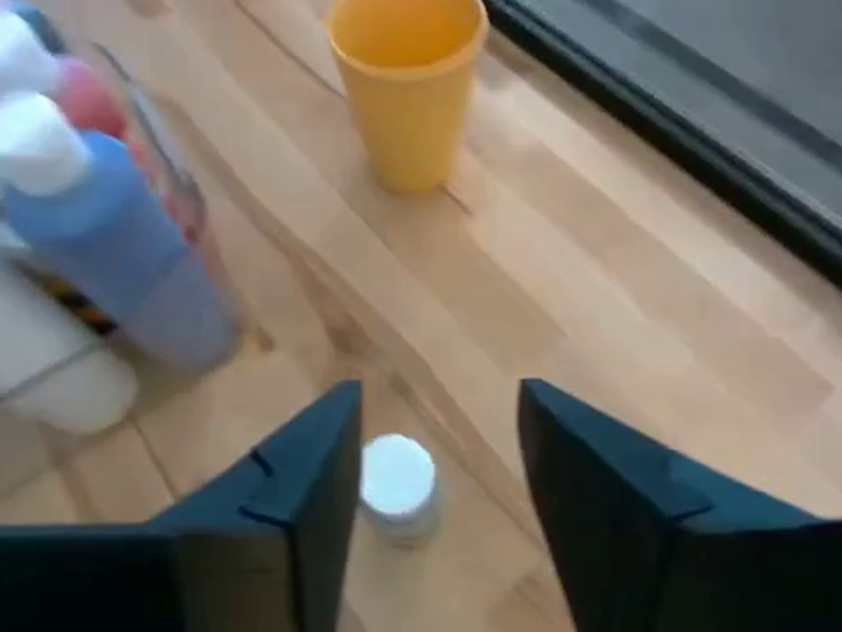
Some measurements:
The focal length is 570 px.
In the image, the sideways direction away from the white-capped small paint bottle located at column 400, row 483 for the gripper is right.
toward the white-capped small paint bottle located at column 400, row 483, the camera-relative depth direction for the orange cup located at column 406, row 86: closer
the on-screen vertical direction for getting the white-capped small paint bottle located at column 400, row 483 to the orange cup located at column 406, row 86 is up
